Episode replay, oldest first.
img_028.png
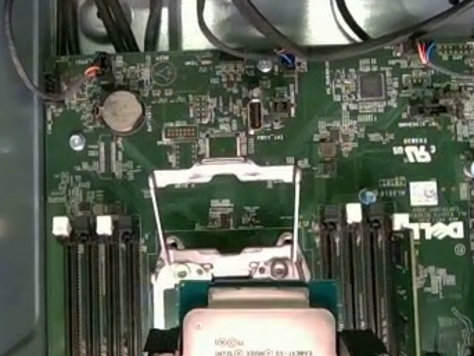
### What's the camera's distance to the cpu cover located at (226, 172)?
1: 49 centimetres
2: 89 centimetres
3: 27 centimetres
3

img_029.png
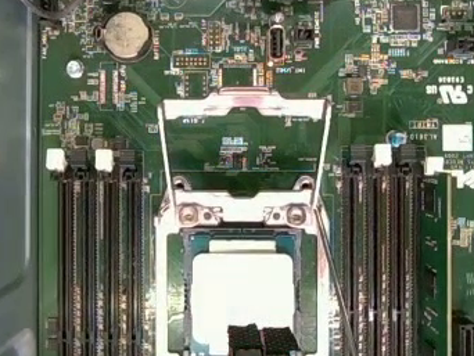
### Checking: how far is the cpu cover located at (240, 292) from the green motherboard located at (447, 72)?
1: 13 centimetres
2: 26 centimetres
1

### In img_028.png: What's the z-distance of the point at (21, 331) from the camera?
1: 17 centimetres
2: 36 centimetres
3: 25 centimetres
3

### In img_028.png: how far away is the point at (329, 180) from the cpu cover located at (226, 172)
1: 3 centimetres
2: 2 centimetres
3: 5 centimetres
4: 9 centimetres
3

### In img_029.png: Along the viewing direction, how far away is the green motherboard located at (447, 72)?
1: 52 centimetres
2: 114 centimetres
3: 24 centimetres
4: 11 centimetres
3

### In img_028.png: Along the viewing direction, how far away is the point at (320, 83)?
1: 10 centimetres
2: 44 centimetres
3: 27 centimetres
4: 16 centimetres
3

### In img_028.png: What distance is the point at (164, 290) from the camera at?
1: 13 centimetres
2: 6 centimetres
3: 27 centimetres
3

